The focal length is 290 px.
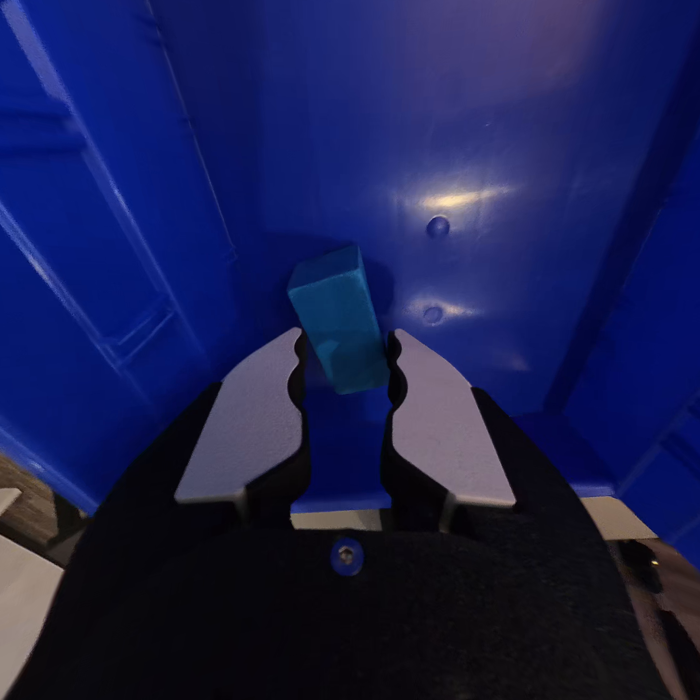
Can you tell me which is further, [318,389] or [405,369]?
[318,389]

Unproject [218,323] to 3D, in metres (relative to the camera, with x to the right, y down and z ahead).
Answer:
(-0.054, -0.011, 0.122)

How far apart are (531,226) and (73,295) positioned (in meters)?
0.161

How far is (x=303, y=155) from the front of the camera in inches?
4.48

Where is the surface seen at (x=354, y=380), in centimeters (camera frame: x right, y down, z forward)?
(0.2, 1.5, 14.0)

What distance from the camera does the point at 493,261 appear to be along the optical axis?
13.9 centimetres

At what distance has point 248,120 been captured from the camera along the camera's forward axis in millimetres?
107

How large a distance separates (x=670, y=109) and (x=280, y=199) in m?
0.146

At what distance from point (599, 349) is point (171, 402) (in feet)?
0.688

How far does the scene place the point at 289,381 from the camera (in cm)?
9.4

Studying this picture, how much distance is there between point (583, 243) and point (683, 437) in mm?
95

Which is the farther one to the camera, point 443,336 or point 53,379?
point 443,336

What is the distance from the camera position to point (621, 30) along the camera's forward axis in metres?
0.094

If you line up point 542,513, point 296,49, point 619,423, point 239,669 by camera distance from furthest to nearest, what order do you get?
point 619,423 → point 296,49 → point 542,513 → point 239,669

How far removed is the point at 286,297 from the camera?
150 millimetres

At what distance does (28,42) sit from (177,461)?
9.2 cm

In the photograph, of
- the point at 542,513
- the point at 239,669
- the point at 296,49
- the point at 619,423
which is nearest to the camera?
the point at 239,669

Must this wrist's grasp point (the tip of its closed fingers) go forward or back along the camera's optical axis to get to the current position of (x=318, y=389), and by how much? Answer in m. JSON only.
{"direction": "forward", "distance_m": 0.045}

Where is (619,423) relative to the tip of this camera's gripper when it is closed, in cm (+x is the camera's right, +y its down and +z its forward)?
(14.6, 4.7, 1.4)

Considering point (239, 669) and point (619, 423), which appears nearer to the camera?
point (239, 669)

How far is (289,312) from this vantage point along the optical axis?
0.510 feet

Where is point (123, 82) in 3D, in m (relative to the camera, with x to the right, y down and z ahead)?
(-0.062, -0.073, 0.081)

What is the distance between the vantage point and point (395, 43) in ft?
0.313

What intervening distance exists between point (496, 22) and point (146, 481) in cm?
16.2

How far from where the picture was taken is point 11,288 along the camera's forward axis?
56 millimetres

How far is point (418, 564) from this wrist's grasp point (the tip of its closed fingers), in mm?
106

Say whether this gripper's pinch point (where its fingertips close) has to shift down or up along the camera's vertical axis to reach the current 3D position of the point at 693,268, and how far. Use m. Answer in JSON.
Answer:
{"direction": "up", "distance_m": 0.024}
